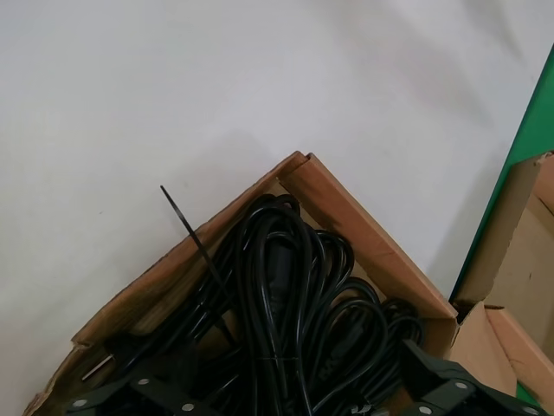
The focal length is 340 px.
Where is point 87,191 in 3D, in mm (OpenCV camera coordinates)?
(-128, -12, 226)

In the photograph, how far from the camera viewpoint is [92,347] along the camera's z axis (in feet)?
0.60

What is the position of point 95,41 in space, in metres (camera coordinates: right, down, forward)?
(-0.137, -0.126, 0.251)

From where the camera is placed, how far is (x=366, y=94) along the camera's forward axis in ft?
1.18

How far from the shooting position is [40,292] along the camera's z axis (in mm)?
202

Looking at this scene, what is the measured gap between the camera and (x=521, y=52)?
1.751 ft

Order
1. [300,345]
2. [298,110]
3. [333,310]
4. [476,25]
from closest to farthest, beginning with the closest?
[300,345], [333,310], [298,110], [476,25]

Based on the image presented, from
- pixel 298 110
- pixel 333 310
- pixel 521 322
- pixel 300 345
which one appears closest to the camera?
pixel 300 345

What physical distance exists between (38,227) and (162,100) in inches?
4.91

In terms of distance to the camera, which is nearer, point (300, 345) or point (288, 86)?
point (300, 345)

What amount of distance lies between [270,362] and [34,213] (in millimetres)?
172

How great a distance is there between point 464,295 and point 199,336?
26.6 cm

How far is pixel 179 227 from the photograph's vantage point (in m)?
0.25

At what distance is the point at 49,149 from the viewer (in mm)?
222

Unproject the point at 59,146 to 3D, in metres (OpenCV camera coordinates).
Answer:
(-0.147, -0.043, 0.225)

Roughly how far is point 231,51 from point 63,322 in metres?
0.25

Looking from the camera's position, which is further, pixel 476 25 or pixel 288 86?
pixel 476 25

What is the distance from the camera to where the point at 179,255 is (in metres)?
0.20

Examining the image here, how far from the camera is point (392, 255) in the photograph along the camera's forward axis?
26.4cm

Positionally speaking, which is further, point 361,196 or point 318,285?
point 361,196

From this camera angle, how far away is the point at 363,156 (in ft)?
1.11

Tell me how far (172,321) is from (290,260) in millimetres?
83

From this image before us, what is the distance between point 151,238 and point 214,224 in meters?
0.05
